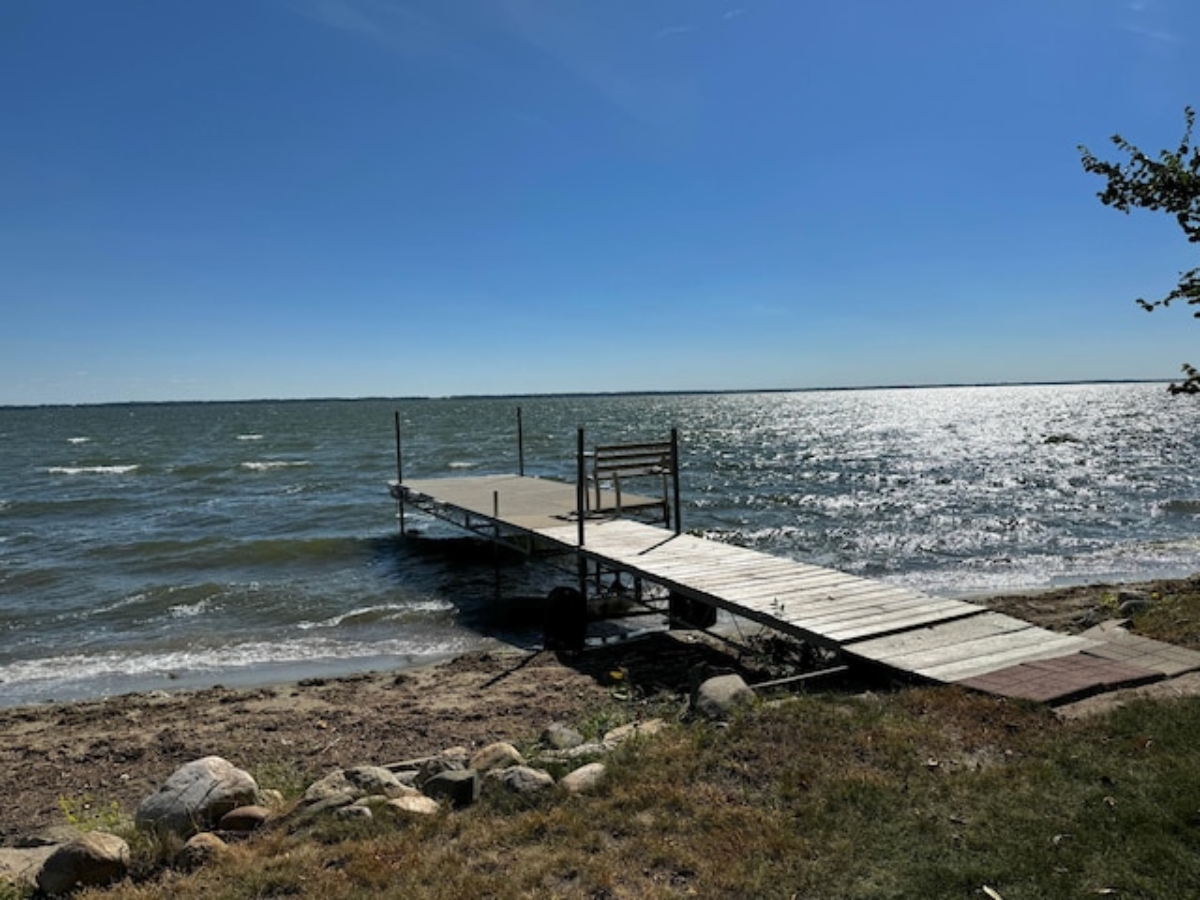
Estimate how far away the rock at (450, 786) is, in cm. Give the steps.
Opposite edges: (421, 789), (480, 789)
Actual size ≈ 36.2 cm
Apparent size = 480 - 421 = 59 px
Focal length ≈ 830 px
Depth = focal length · actual size / apparent size = 830 · 36.2 / 59 = 509.3 cm
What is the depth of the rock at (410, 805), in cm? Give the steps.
Opposite edges: (388, 801), (440, 807)
Actual size ≈ 31.3 cm
Apparent size = √((440 - 388)² + (807 - 801)²) = 52 px
Depth = focal length · actual size / apparent size = 830 · 31.3 / 52 = 499.6 cm
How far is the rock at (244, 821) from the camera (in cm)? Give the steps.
Opposite edges: (217, 823), (269, 818)
Actual size ≈ 32.8 cm
Apparent size = √((269 - 217)² + (823 - 818)²) = 52 px
Depth = focal length · actual size / apparent size = 830 · 32.8 / 52 = 523.5 cm
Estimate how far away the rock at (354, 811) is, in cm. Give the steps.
Opposite edges: (336, 811), (372, 812)
Actual size ≈ 21.8 cm
Apparent size = √((372 - 336)² + (812 - 811)²) = 36 px
Depth = focal length · actual size / apparent size = 830 · 21.8 / 36 = 502.6 cm
